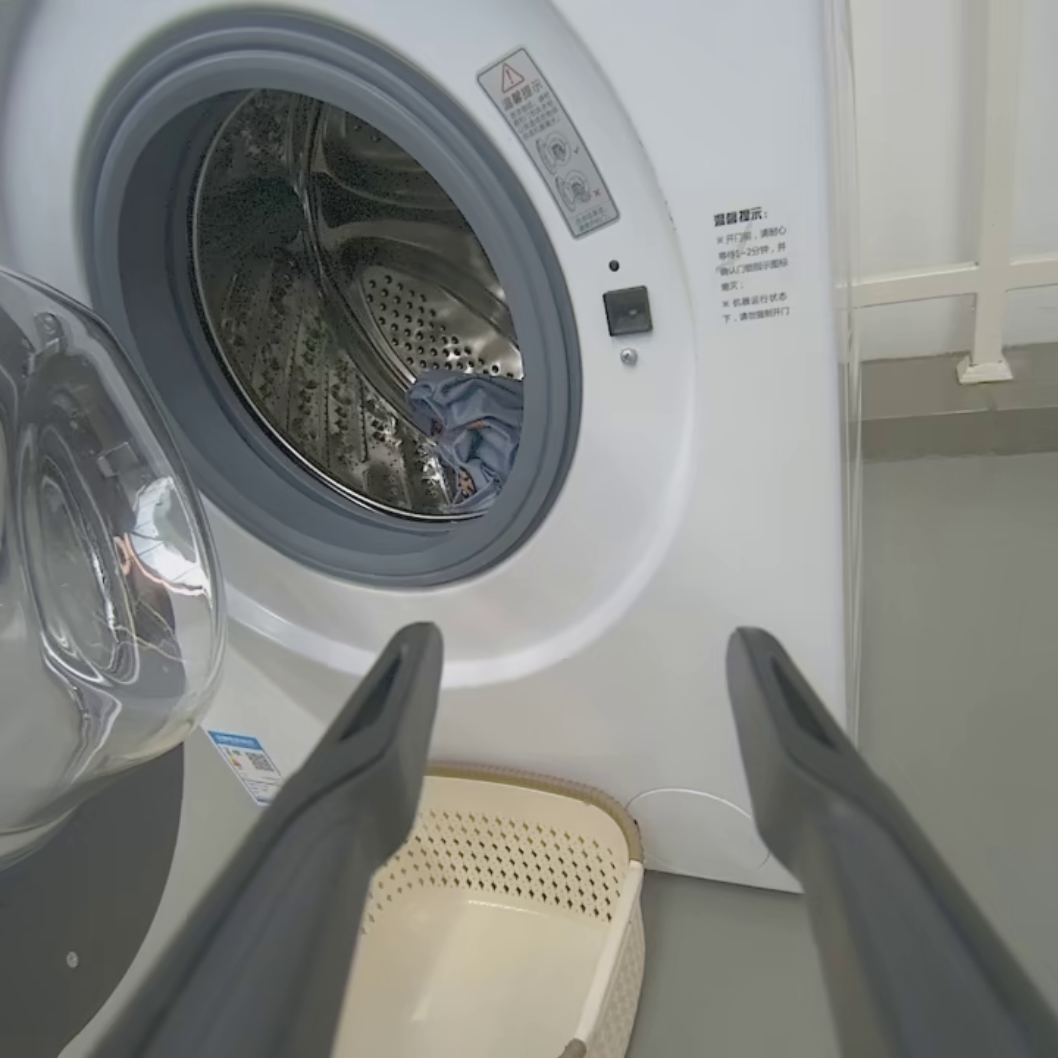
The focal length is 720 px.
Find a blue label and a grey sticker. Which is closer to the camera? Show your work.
Blue label: at (247, 763), depth ≈ 66.2 cm
Grey sticker: at (550, 143), depth ≈ 31.2 cm
Comparison: 31.2 < 66.2
Closer to the camera: grey sticker
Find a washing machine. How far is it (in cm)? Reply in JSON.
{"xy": [739, 487], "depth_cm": 35.0}
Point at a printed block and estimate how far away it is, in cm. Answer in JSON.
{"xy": [751, 266], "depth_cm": 29.6}
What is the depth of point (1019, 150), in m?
0.877
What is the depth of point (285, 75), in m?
0.328
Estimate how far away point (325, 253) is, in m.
0.687
